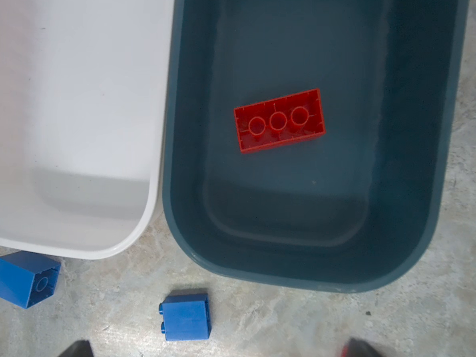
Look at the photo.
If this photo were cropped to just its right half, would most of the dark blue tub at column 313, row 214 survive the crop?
yes
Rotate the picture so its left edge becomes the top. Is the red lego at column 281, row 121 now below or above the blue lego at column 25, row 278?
below
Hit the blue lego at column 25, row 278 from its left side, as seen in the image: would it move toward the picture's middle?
yes
